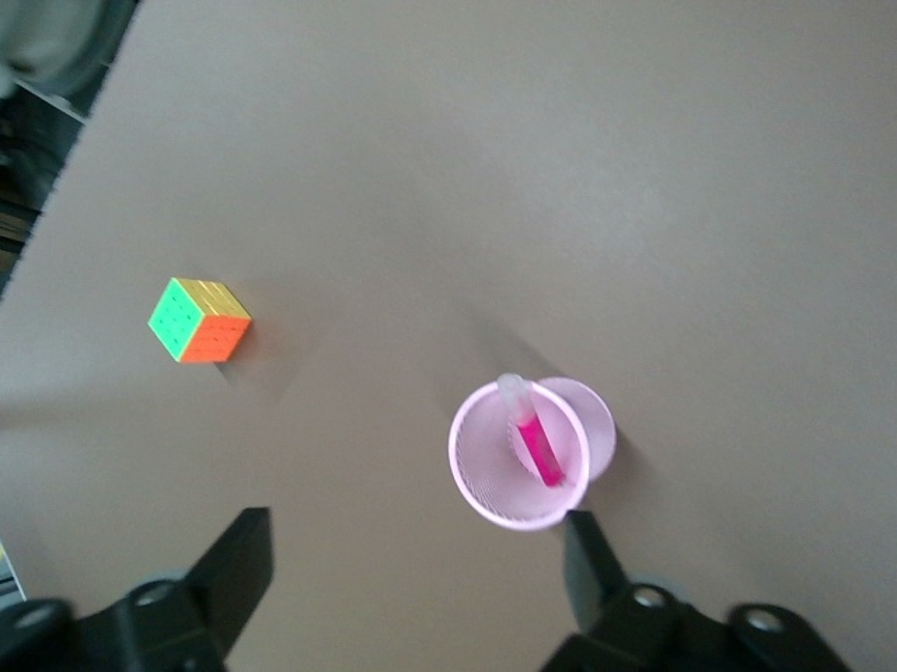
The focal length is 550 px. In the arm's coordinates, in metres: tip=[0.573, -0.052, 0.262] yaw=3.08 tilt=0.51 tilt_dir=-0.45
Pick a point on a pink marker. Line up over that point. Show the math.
Pink marker: at (533, 441)
Going straight down, the gripper lands at: (593, 460)
Error right in the picture: about -0.031 m
Error up in the picture: about 0.014 m
Picture right, in the arm's axes = (cos(yaw), sin(yaw)) = (cos(3.08), sin(3.08)) = (-0.998, 0.062)
Picture up, in the arm's axes = (-sin(yaw), cos(yaw)) = (-0.062, -0.998)
Move = error right * picture right + error up * picture up = -0.031 * (-0.998, 0.062) + 0.014 * (-0.062, -0.998) = (0.030, -0.016) m
New position = tip + move = (0.573, -0.052) + (0.030, -0.016) = (0.603, -0.068) m
Length of the move = sqrt(0.030^2 + (-0.016)^2) = 0.034 m
Lined up to begin with (within 0.02 m)? 0.034 >= 0.02, so no
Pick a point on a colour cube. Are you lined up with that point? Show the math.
Colour cube: at (199, 321)
Going straight down, the gripper lands at: (593, 460)
Error right in the picture: about -0.351 m
Error up in the picture: about 0.118 m
Picture right, in the arm's axes = (cos(yaw), sin(yaw)) = (cos(3.08), sin(3.08)) = (-0.998, 0.062)
Picture up, in the arm's axes = (-sin(yaw), cos(yaw)) = (-0.062, -0.998)
Move = error right * picture right + error up * picture up = -0.351 * (-0.998, 0.062) + 0.118 * (-0.062, -0.998) = (0.343, -0.140) m
New position = tip + move = (0.573, -0.052) + (0.343, -0.140) = (0.916, -0.192) m
Length of the move = sqrt(0.343^2 + (-0.140)^2) = 0.370 m
Lined up (within 0.02 m)? 0.370 >= 0.02, so no
